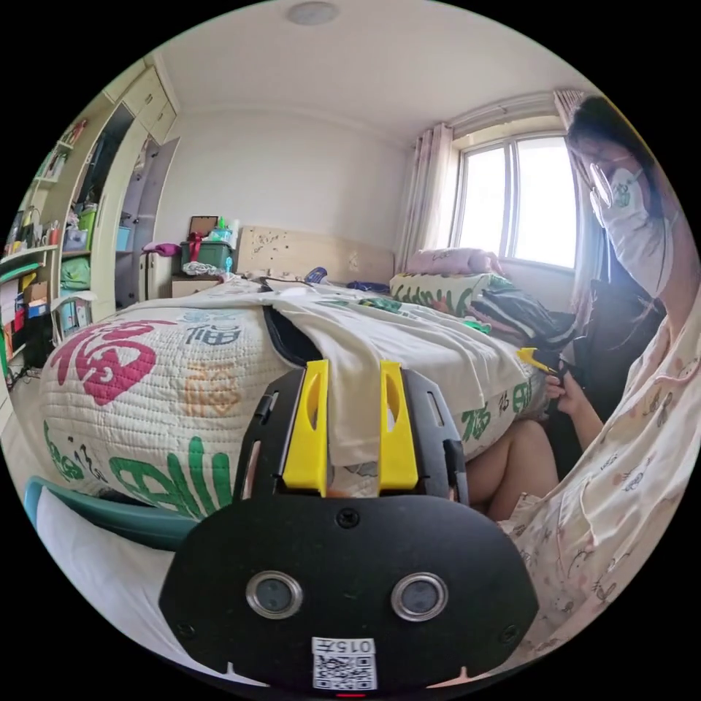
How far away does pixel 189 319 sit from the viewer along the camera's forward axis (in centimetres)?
36.6

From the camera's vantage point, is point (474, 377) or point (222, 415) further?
point (474, 377)

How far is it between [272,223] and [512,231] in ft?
9.915

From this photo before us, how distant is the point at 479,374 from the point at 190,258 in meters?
2.770

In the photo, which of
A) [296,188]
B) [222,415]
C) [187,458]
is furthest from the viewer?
[296,188]

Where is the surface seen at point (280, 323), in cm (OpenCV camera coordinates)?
(-16.2, -7.6, 42.6)

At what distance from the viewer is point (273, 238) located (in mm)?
2372

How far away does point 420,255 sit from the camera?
1954 millimetres

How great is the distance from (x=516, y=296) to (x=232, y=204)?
3222 mm

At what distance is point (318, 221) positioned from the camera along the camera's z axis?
8.349ft

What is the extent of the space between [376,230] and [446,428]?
3.530m

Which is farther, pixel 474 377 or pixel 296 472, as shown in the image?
pixel 474 377

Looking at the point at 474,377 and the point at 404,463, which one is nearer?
the point at 404,463

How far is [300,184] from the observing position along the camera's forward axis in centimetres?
220.4

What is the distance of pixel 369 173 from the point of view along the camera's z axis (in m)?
2.421

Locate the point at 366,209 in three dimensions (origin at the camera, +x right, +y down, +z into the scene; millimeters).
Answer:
(186, -2315, 2699)

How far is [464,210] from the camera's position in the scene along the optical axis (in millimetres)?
2156

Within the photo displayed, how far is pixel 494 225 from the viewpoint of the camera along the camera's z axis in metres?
1.825

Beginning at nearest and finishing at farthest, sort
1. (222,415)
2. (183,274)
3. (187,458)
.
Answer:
1. (187,458)
2. (222,415)
3. (183,274)

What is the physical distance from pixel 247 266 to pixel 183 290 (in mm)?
942

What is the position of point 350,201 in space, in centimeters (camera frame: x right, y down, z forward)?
(-5.2, -236.6, 256.5)

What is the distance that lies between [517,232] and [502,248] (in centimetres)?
27.3

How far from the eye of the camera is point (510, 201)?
1527mm
